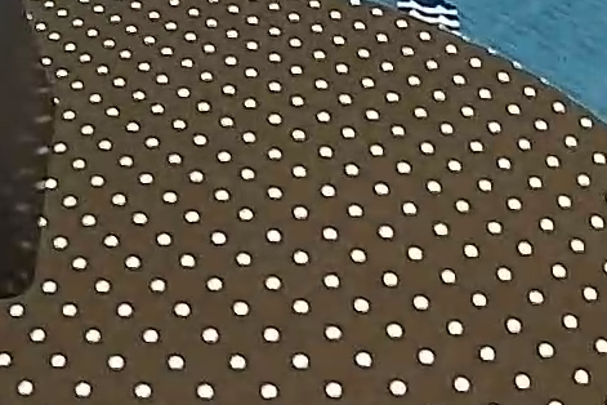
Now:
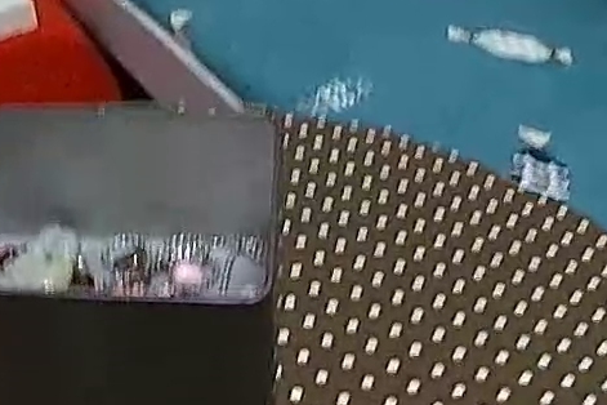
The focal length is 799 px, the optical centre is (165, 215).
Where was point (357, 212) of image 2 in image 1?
[143, 45]
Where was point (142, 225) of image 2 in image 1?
out of view
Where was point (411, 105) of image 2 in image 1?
out of view
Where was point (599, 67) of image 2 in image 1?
out of view
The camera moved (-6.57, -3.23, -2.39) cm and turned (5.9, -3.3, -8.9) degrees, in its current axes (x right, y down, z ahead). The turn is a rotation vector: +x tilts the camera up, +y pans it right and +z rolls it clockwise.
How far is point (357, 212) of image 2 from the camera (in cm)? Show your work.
In image 1: (143, 45)
Lens distortion: small
Without the rotation = (143, 45) rotated by (-5.9, 3.3, 8.9) degrees = (209, 131)
Disparity in x = 209 - 357 = -148 px
Pixels from centre = 209 - 165 = 44 px
Depth = (focal length * move right - pixels from centre * move ahead) / disparity = (799 * (-6.57) - 44 * (-2.39)) / (-148) = (-5249.43 - (-105.16)) / (-148) = -5144.27 / (-148) = 34.8 cm
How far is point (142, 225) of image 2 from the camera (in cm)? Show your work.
In image 1: out of view, so can't triangulate
Depth by eye: about 32.3 cm
